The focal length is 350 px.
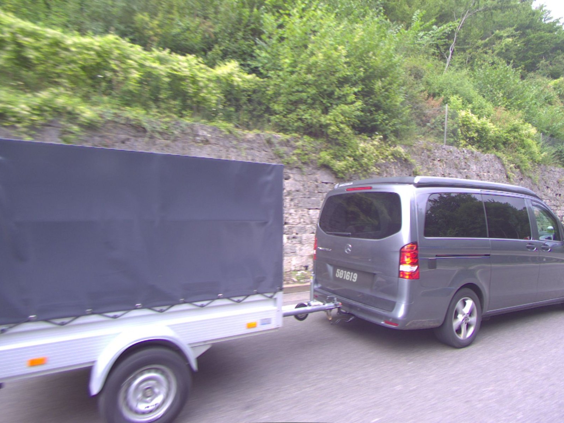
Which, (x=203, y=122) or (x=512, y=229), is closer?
(x=512, y=229)

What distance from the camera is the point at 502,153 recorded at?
1394 cm

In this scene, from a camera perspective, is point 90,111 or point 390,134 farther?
point 390,134

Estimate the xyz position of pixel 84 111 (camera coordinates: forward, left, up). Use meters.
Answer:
(6.24, 3.47, 1.68)

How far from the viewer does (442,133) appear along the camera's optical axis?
1270cm

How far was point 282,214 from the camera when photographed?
9.29ft

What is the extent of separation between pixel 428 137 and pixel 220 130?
24.6ft

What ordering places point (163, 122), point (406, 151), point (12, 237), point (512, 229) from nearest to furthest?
point (12, 237)
point (512, 229)
point (163, 122)
point (406, 151)

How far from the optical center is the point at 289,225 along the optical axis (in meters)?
2.92

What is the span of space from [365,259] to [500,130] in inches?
548

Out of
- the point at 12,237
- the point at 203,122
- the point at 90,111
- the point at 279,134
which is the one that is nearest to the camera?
the point at 12,237

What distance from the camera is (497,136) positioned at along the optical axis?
14209mm

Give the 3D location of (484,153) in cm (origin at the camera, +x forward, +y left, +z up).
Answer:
(1317, -785, 216)

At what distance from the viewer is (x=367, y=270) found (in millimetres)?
3221

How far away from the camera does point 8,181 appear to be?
213 centimetres

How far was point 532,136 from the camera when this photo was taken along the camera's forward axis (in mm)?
16281

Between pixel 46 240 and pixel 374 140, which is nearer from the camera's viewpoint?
pixel 46 240

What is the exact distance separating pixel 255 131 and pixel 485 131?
1049cm

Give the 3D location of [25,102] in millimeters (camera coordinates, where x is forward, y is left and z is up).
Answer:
(5980, 4293, 1755)

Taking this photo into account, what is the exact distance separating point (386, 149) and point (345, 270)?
7.90m

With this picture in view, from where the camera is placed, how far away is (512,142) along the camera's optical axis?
14.7 meters

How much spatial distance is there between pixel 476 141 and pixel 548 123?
266 inches

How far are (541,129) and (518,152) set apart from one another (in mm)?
4534
